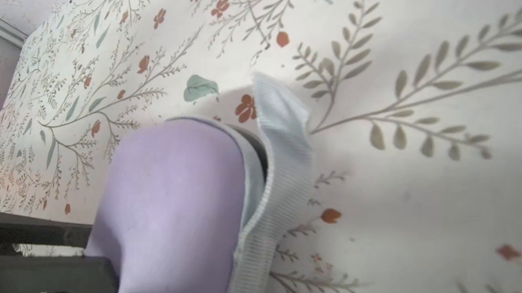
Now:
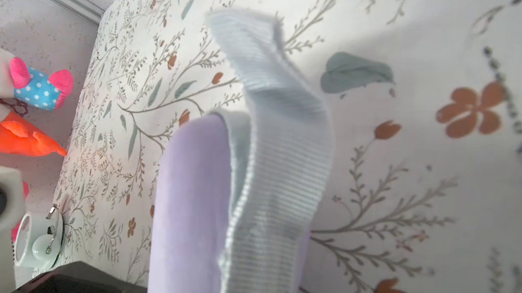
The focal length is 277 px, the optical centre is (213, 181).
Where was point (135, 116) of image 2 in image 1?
[54, 130]
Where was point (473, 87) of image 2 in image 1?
[250, 94]
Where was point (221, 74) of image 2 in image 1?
[124, 91]
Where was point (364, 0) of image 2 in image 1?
[207, 42]
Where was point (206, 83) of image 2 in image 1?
[113, 98]
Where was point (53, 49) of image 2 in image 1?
out of view
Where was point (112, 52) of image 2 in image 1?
[34, 74]
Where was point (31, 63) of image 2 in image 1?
out of view
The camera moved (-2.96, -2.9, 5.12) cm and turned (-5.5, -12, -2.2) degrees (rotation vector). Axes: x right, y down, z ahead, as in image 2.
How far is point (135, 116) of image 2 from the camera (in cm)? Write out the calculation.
In image 1: (54, 130)
Lens distortion: small
Corrected for the turn = (54, 130) rotated by (5.5, 12, 2.2) degrees = (124, 103)
Disparity in y = 103 − 116 = -13 px
Pixels from centre = 103 − 181 = -78 px
Depth = (focal length × move down − pixels from centre × move ahead) ÷ disparity = (277 × (-2.9) − (-78) × 5.12) ÷ (-13) = (-803.3 − (-399.36)) ÷ (-13) = -403.94 ÷ (-13) = 31.1 cm
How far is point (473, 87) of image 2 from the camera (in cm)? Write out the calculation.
In image 1: (250, 94)
Lens distortion: small, but non-square pixels can throw off triangulation
Depth by eye ≈ 8.7 cm
